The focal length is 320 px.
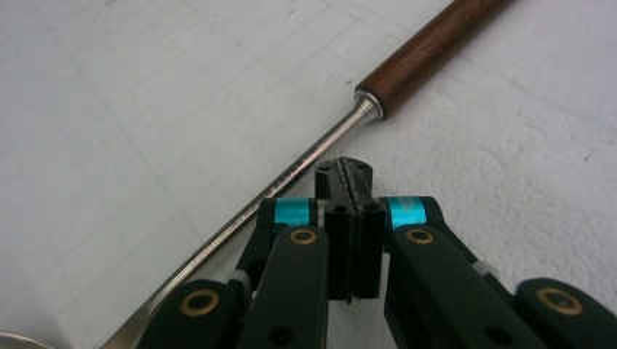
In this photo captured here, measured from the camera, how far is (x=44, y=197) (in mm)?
135

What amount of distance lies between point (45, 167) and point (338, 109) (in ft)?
0.441

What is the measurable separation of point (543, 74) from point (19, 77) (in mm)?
261

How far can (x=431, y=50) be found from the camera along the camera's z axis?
0.122 m

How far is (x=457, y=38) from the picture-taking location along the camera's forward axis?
12.5 centimetres

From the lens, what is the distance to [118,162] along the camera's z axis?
5.35 inches

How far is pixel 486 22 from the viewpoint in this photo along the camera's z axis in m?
0.130

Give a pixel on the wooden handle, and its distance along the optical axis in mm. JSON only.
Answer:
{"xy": [428, 54], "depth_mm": 122}

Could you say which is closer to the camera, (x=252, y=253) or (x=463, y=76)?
(x=252, y=253)

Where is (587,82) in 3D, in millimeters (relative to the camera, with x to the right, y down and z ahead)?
(100, -33, 112)

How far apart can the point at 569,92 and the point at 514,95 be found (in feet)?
0.058

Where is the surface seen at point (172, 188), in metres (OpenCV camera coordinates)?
(-0.053, 0.006, 0.124)

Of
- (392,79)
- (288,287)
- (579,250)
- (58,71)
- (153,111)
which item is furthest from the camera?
(58,71)

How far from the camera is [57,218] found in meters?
0.128

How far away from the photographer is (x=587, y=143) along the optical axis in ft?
0.335

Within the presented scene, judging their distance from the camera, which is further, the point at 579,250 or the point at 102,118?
the point at 102,118

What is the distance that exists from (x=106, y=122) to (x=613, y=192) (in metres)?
0.196

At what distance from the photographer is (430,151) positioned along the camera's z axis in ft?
0.364
